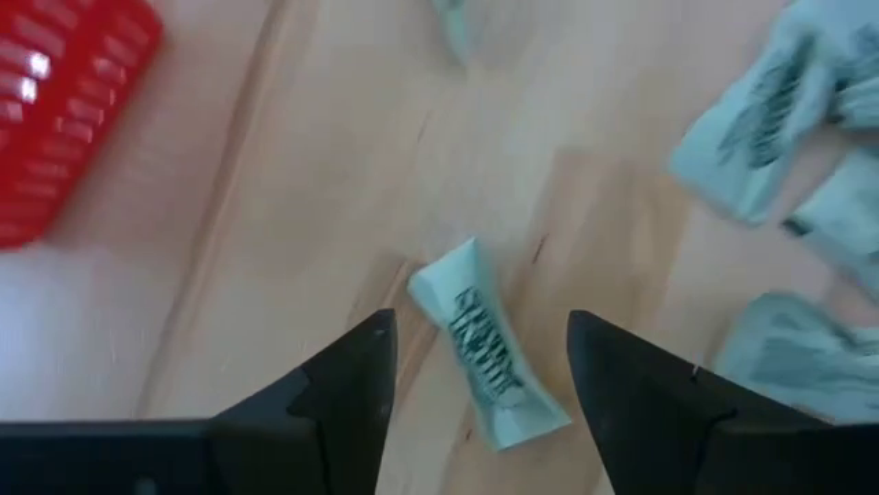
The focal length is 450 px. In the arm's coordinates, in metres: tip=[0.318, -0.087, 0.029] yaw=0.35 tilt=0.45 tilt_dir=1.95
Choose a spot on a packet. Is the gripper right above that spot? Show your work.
Packet: at (519, 413)
Where the gripper would land: (479, 324)
Error right in the picture ≈ 0.012 m
Error up in the picture ≈ -0.027 m
Picture right, in the arm's axes = (cos(yaw), sin(yaw)) = (cos(0.35), sin(0.35)) = (0.939, 0.343)
Picture up, in the arm's axes = (-sin(yaw), cos(yaw)) = (-0.343, 0.939)
Move = error right × picture right + error up × picture up = 0.012 × (0.939, 0.343) + (-0.027) × (-0.343, 0.939) = (0.021, -0.021) m
Goal = tip + move = (0.318, -0.087) + (0.021, -0.021) = (0.339, -0.108) m
Distance to move = √(0.021² + (-0.021)²) = 0.030 m
Lined up (within 0.02 m)? 0.030 ≥ 0.02, so no
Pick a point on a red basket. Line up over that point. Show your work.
Red basket: at (77, 43)
Where the gripper would land: (479, 324)
Error right in the picture ≈ -0.109 m
Error up in the picture ≈ 0.077 m
Picture right, in the arm's axes = (cos(yaw), sin(yaw)) = (cos(0.35), sin(0.35)) = (0.939, 0.343)
Picture up, in the arm's axes = (-sin(yaw), cos(yaw)) = (-0.343, 0.939)
Move = error right × picture right + error up × picture up = -0.109 × (0.939, 0.343) + 0.077 × (-0.343, 0.939) = (-0.129, 0.035) m
Goal = tip + move = (0.318, -0.087) + (-0.129, 0.035) = (0.189, -0.052) m
Distance to move = √((-0.129)² + 0.035²) = 0.134 m
Lined up already (within 0.02 m)? 0.134 ≥ 0.02, so no
